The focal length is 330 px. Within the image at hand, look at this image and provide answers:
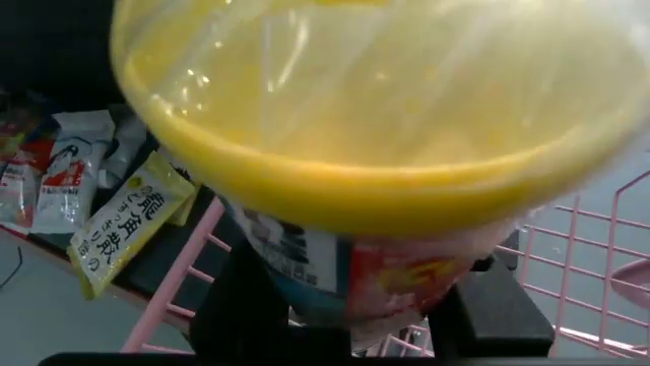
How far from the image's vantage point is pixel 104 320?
3.516 ft

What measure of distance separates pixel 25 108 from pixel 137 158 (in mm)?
296

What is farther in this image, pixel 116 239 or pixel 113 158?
pixel 113 158

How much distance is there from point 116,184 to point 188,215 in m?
0.171

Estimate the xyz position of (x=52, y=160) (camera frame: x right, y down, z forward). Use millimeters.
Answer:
(-471, -43, 579)

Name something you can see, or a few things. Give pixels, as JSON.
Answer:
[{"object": "yellow lid", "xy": [376, 92]}]

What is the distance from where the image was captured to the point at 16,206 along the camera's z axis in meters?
0.582

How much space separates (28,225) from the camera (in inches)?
22.48

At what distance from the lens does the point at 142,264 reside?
45.6 centimetres

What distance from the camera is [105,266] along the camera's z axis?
0.445 meters

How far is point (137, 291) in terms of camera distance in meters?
0.442

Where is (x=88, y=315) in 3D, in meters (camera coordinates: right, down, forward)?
(-0.770, 0.425, 1.094)

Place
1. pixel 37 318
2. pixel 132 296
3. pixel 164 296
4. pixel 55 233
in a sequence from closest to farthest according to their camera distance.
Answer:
pixel 164 296
pixel 132 296
pixel 55 233
pixel 37 318

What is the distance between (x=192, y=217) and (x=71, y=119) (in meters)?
0.342

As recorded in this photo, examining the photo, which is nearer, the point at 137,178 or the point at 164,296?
the point at 164,296

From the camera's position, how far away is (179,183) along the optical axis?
48.6 cm

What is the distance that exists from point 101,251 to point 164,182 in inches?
4.83

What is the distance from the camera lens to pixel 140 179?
51.8 cm
